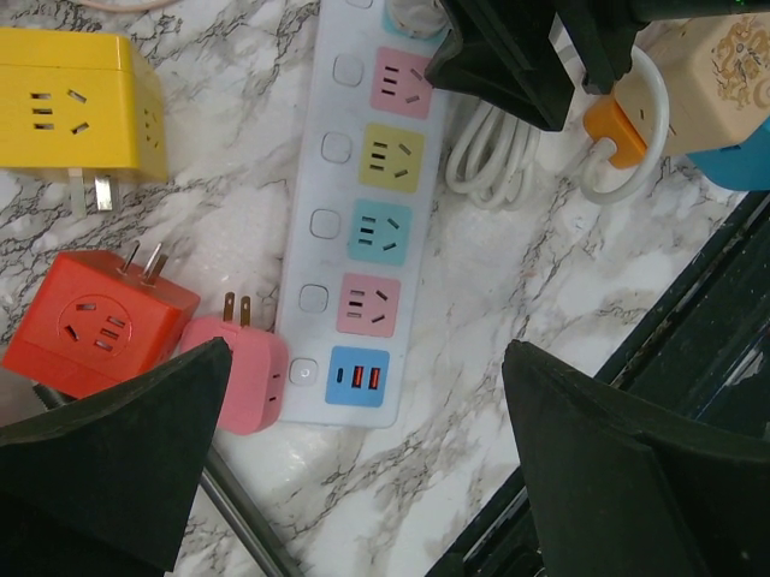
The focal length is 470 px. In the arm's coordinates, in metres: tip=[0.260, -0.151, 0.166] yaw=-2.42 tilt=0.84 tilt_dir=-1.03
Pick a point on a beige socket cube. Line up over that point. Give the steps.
Beige socket cube: at (712, 60)
Spot straight below the gripper: (335, 315)
Offset right in the picture ≈ 0.181 m
Offset up in the picture ≈ 0.128 m
Picture right, in the arm's axes = (cos(yaw), sin(yaw)) = (cos(-2.42), sin(-2.42)) = (-0.751, -0.661)
Picture up, in the arm's axes = (-sin(yaw), cos(yaw)) = (0.661, -0.751)
Move = offset right × picture right + offset up × picture up = 0.181 × (-0.751, -0.661) + 0.128 × (0.661, -0.751) = (-0.051, -0.216) m
New position = tip + move = (0.260, -0.151) + (-0.051, -0.216) = (0.209, -0.367) m
Distance to move = √((-0.051)² + (-0.216)²) = 0.222 m
Lined up before moving (within 0.02 m)? 0.222 ≥ 0.02, so no
